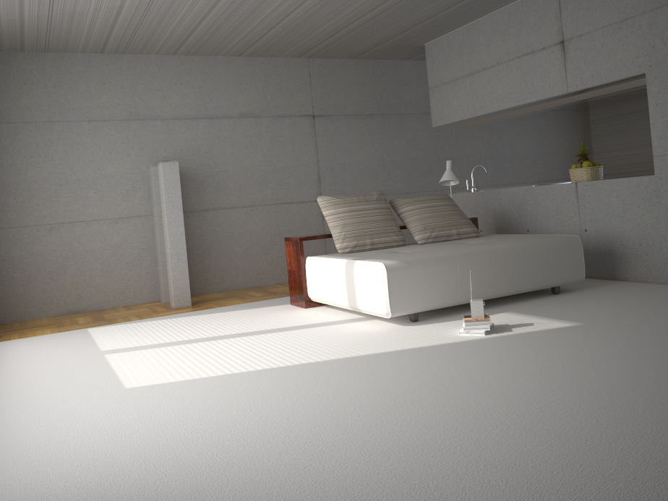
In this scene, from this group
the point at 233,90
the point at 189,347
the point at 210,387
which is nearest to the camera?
the point at 210,387

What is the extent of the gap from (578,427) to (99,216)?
21.5ft

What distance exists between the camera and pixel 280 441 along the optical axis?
287 cm

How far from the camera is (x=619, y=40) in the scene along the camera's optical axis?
5.96 metres

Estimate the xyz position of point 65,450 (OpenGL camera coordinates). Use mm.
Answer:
(-1233, -913, -3026)

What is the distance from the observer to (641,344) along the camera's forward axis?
389cm

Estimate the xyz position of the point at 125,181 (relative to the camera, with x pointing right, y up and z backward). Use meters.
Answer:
(-2.61, 0.87, -7.97)

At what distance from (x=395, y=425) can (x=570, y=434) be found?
0.74 m

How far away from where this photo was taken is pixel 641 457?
7.72ft

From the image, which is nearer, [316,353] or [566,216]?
[316,353]

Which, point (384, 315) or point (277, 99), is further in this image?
point (277, 99)

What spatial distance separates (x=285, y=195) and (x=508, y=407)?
20.5 feet

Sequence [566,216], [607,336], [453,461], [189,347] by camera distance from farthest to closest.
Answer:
[566,216] > [189,347] > [607,336] > [453,461]

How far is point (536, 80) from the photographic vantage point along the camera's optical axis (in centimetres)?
700

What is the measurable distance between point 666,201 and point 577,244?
884 mm

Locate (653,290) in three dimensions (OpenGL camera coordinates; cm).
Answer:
(281, -35, -562)

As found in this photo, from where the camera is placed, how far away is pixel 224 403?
3.52 meters

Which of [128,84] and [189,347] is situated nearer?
[189,347]

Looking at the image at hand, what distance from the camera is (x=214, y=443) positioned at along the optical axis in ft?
9.58

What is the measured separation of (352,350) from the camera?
175 inches

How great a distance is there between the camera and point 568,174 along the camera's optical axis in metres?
11.2

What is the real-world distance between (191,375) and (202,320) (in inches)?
85.7

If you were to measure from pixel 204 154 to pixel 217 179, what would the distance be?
0.37 metres
